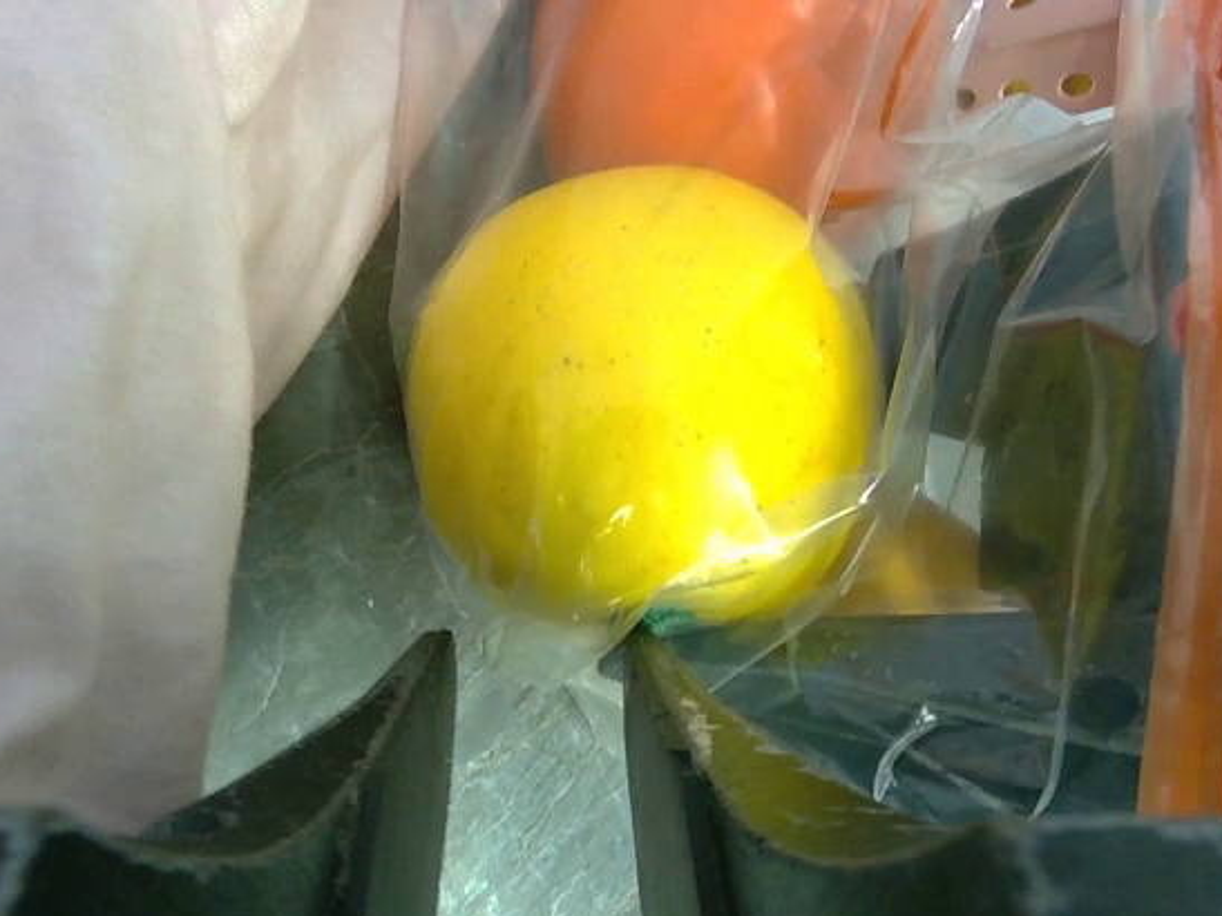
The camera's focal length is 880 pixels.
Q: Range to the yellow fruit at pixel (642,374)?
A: approx. 12.2 cm
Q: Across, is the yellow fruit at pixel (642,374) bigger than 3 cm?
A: yes
